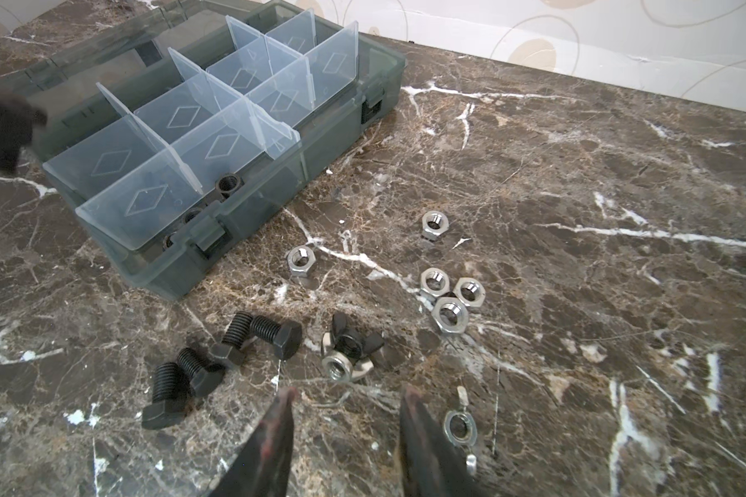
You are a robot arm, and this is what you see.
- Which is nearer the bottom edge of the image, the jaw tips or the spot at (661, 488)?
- the spot at (661, 488)
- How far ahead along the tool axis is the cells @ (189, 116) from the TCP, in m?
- about 0.230m
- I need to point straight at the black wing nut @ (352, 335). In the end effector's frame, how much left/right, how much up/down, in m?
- right 0.004m / down 0.042m
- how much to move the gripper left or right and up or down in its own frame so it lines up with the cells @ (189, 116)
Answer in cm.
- left 15.2cm / up 7.3cm
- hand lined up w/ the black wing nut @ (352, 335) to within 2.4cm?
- no
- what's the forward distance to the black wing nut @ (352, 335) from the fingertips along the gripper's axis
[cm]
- about 7.8cm
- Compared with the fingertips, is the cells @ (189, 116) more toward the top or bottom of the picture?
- top
